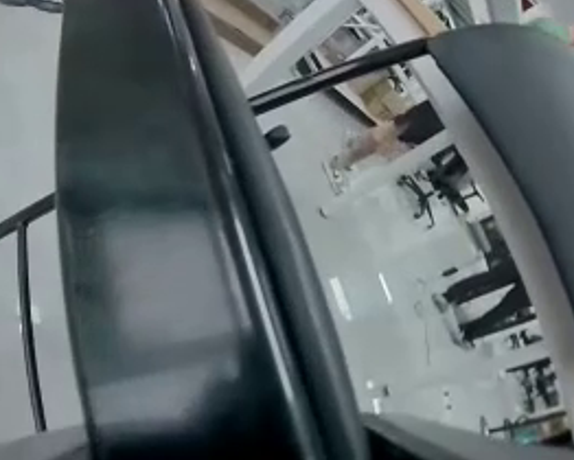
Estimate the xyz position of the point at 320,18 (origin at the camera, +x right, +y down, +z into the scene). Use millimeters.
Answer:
(73, -413, 596)

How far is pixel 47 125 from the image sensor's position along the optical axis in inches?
27.41

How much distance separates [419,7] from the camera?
1.519 feet

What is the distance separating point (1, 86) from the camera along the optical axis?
2.047ft

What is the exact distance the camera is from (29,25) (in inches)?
29.97

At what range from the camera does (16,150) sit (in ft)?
1.996

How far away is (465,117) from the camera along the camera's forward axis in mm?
440

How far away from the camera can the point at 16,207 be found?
1.848 feet

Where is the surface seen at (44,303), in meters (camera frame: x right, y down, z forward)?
(-0.465, 0.138, 0.529)

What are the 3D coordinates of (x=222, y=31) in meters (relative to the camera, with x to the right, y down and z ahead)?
(-0.342, -1.131, 1.712)

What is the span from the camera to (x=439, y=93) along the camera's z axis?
1.526 ft

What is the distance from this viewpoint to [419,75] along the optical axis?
48.9 centimetres
